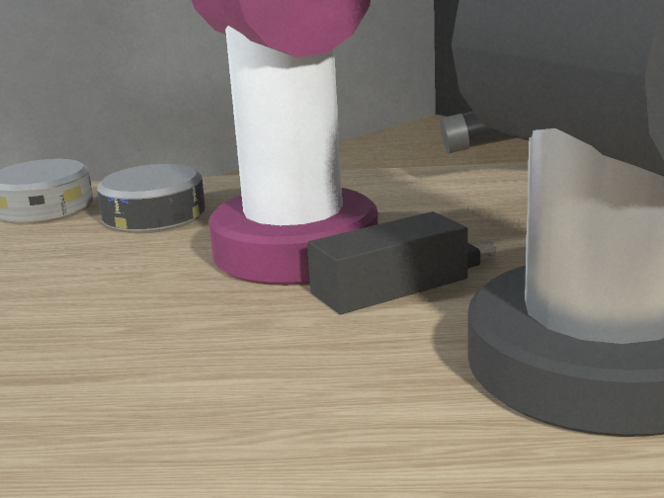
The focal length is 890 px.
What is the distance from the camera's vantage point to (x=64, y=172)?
75.6 cm

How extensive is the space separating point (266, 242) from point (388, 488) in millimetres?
235

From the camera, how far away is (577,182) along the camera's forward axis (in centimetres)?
40.2

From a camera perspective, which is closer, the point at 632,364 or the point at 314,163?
the point at 632,364

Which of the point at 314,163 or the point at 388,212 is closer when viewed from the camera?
the point at 314,163

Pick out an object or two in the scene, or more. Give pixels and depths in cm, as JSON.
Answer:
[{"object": "can", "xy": [40, 191], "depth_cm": 72.9}, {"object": "box", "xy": [387, 261], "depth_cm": 55.1}]

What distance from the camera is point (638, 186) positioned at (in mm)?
392

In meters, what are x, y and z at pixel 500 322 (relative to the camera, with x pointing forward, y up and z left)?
(0.448, -0.037, -0.085)

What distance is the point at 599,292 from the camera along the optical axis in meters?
0.41

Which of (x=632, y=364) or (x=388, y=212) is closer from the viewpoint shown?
(x=632, y=364)

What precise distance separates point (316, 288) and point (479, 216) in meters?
0.19

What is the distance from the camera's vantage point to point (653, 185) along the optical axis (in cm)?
39.3

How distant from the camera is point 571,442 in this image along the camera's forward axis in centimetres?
40.8

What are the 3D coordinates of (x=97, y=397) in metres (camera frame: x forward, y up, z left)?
(0.470, -0.079, 0.124)

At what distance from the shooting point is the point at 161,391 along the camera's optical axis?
47.2 cm

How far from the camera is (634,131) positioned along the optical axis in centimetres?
35.5

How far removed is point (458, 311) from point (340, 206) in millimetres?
130

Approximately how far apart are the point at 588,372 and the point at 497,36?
15.8cm
